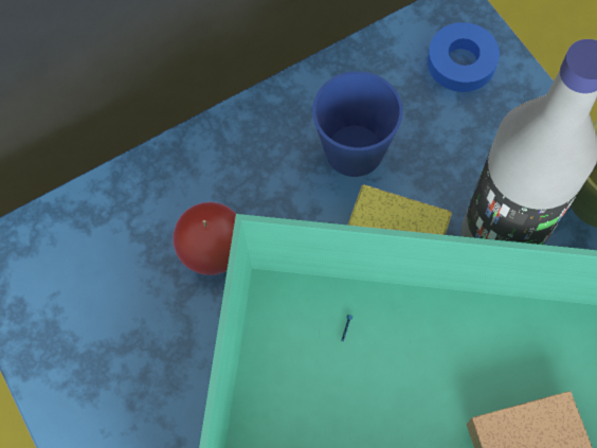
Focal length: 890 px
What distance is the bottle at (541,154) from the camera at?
Around 63.7cm.
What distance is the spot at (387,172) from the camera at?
Around 87.1cm.
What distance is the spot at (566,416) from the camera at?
Around 74.0cm.
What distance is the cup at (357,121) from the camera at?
Around 88.0cm.
